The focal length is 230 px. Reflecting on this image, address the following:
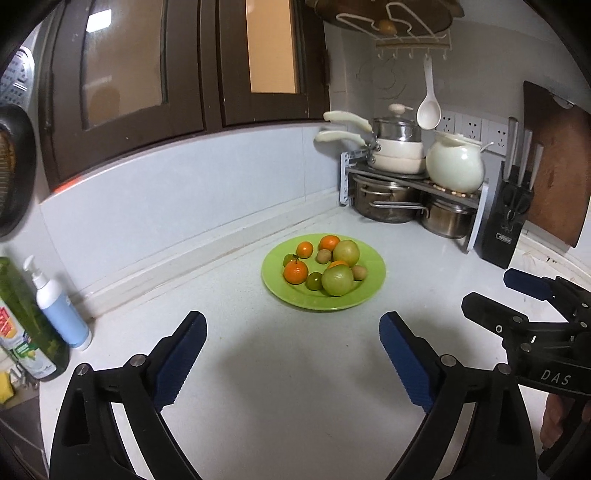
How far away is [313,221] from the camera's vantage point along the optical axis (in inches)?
23.36

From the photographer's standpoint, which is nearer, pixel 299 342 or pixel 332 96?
pixel 299 342

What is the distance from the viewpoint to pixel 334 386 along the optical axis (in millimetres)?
226

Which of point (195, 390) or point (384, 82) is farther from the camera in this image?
point (384, 82)

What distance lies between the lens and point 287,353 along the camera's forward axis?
271 mm

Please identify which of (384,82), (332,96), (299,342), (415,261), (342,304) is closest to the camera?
(299,342)

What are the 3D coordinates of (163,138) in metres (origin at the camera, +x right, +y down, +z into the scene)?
(-0.260, -0.225, 0.361)

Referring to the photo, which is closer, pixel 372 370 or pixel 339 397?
pixel 339 397

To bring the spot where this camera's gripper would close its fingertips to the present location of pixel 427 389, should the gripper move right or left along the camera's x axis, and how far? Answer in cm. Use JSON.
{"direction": "right", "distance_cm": 4.7}

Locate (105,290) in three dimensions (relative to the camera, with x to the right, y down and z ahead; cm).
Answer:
(-35.7, 7.5, 31.8)

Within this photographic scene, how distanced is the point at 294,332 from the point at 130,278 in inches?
12.58

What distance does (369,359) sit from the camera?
0.825ft

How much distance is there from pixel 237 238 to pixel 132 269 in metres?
0.23

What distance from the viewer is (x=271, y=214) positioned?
1.733ft

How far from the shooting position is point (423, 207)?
0.50 meters

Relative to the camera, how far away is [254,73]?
424 millimetres

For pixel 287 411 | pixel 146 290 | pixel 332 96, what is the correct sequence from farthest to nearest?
pixel 332 96 → pixel 146 290 → pixel 287 411

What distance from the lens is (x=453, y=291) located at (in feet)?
1.09

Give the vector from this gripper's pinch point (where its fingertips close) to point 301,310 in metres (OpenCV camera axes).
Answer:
(0.012, 0.055, 0.204)

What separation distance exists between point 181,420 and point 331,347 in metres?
0.21

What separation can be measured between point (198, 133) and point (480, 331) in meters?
0.64

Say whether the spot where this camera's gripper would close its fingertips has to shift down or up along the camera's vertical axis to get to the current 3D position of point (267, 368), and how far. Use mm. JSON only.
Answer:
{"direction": "down", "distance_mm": 110}

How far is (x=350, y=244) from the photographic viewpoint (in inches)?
15.45

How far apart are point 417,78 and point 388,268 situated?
0.54 metres

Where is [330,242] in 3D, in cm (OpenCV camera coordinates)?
(7.0, -1.5, 42.4)

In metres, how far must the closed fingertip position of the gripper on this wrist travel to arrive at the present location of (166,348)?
0.08

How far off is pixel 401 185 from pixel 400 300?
30.4 centimetres
